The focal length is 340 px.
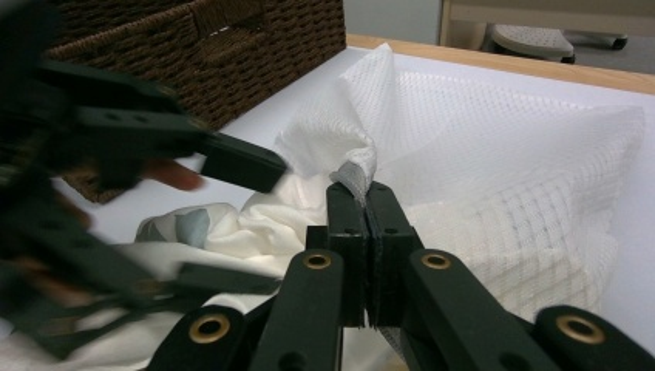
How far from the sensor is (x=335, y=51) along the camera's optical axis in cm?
45.1

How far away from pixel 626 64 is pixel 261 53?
1781 mm

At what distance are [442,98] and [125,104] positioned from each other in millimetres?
292

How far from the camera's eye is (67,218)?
0.11 metres

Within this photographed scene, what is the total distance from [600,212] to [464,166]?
90 mm

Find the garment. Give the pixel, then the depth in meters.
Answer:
(264,224), 0.146 meters

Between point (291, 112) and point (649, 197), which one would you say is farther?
point (291, 112)

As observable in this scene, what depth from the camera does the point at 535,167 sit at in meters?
0.25

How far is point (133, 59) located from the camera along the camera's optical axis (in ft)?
0.86

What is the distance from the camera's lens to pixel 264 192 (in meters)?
0.18

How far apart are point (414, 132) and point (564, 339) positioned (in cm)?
26.9

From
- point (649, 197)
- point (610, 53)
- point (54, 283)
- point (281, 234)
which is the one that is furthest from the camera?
point (610, 53)

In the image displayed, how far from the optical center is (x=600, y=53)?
5.015 feet

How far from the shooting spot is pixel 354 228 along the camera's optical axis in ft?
0.27

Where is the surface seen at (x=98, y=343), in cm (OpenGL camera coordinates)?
(-7.7, -5.3, -11.1)

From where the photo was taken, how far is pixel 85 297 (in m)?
0.11

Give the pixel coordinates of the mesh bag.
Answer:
(501, 172)

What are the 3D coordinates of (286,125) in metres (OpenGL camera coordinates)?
(-0.041, 0.060, -0.341)
